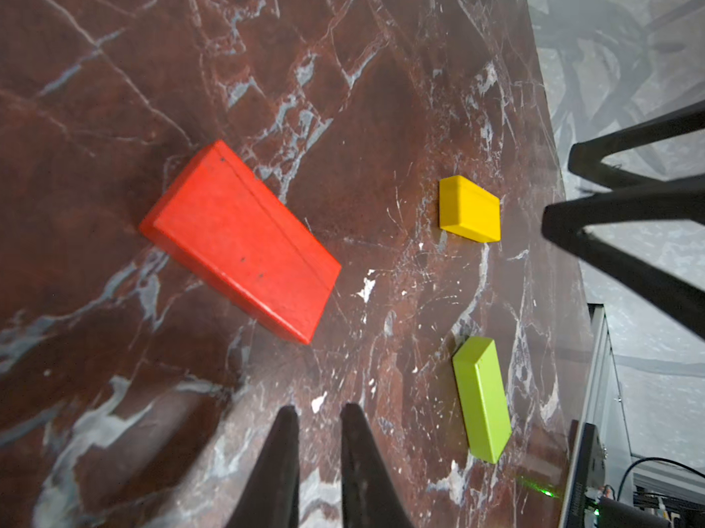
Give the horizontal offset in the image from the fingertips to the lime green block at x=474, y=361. Right: 8.8 cm.
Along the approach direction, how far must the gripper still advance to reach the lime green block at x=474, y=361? 7.8 cm.
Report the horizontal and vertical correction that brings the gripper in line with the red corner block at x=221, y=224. Left: 2.7 cm, up: 4.8 cm.
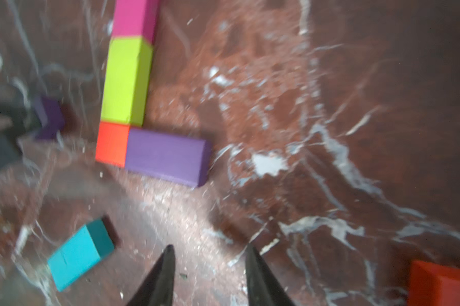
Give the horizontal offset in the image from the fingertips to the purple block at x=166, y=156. Left: 3.0 cm.
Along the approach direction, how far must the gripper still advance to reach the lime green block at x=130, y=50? 8.4 cm.
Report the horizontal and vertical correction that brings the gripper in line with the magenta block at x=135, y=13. Left: 5.6 cm, up: 11.8 cm.
